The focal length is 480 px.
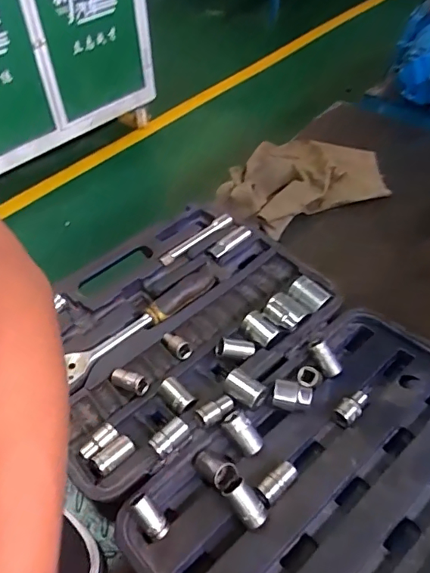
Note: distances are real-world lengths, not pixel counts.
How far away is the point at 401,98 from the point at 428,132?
0.289 feet

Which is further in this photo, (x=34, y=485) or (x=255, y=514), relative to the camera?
(x=255, y=514)

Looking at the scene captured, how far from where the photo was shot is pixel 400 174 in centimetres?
79.8

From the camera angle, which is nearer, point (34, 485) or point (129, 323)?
point (34, 485)

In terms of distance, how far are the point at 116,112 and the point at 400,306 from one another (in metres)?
1.91

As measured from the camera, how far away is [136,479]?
0.45m

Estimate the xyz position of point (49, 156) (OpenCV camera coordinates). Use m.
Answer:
(-0.819, -0.646, 2.323)

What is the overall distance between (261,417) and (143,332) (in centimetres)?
17.0

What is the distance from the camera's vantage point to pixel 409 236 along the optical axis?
733 millimetres

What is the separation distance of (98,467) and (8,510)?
0.738 feet

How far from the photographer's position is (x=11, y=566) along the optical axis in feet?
0.72

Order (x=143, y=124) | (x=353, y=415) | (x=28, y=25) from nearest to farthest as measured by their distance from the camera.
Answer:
1. (x=353, y=415)
2. (x=28, y=25)
3. (x=143, y=124)

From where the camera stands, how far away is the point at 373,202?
76.4 centimetres

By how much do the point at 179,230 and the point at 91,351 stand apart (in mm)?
225

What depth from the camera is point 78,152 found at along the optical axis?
239.3 centimetres

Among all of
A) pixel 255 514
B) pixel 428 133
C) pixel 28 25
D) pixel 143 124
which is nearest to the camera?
pixel 255 514

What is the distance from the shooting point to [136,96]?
2078mm

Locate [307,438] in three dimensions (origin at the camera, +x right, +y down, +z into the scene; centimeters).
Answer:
(9.4, 15.4, 48.7)

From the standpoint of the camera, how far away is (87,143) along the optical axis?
7.772 ft

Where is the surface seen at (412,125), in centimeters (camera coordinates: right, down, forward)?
(38.8, -31.6, 94.8)

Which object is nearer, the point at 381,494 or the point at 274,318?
the point at 381,494

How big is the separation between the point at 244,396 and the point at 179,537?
0.14 metres

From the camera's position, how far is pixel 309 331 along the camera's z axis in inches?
21.84
